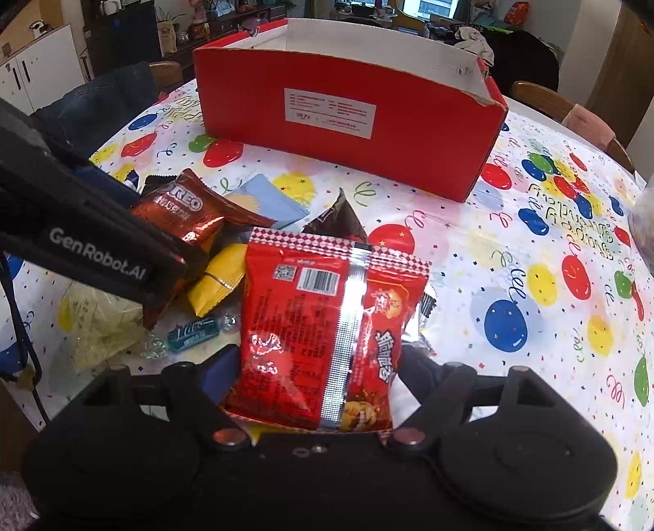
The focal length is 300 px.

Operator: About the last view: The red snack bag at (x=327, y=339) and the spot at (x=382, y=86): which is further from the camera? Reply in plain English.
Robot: Seen from the camera, of the red snack bag at (x=327, y=339) and the spot at (x=382, y=86) the further one is the spot at (x=382, y=86).
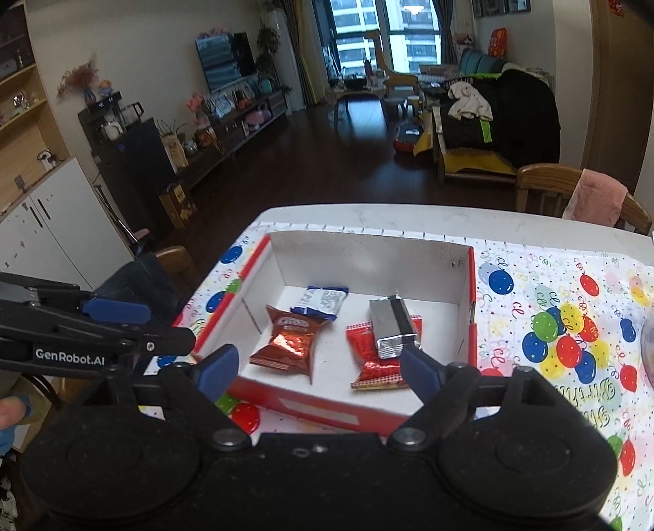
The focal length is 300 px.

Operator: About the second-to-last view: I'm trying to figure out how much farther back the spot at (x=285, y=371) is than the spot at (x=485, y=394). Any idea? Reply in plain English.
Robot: The offset in depth of the spot at (x=285, y=371) relative to the spot at (x=485, y=394) is 4.7 cm.
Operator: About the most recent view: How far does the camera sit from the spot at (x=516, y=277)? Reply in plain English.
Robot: From where the picture was taken, the spot at (x=516, y=277) is about 41.6 cm away.
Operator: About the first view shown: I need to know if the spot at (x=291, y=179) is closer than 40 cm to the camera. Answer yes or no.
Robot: Yes
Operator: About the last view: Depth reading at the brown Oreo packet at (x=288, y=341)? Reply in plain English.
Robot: The camera sees the brown Oreo packet at (x=288, y=341) at a depth of 36.7 cm.
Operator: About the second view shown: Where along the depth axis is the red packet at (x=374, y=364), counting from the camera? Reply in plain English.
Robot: As far as I can tell, the red packet at (x=374, y=364) is 33.3 cm from the camera.
